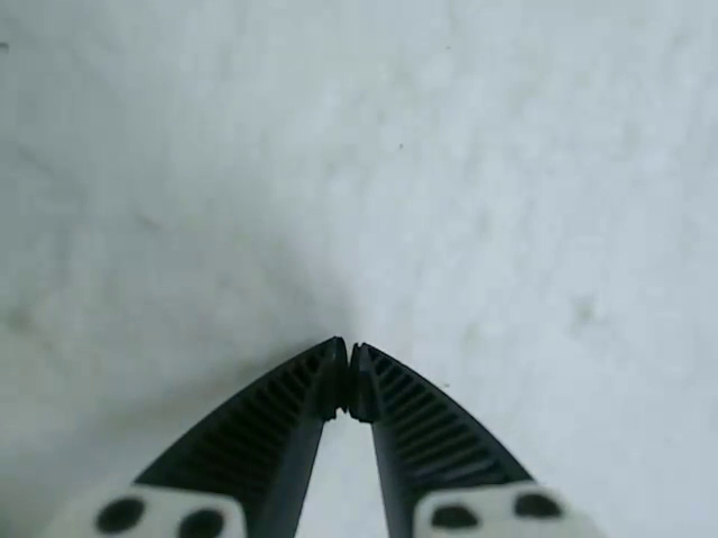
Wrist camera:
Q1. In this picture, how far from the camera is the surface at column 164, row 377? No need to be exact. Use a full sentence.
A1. From the viewpoint of this photo, the surface at column 164, row 377 is 12 centimetres away.

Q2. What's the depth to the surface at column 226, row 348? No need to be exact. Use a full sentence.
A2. The depth of the surface at column 226, row 348 is 12 centimetres.

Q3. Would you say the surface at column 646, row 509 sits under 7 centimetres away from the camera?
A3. No

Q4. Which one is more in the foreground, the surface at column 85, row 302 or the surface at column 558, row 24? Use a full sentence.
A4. For the surface at column 85, row 302 versus the surface at column 558, row 24, closer to the camera is the surface at column 85, row 302.

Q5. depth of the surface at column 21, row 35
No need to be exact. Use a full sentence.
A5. In this image, the depth of the surface at column 21, row 35 is roughly 11 centimetres.

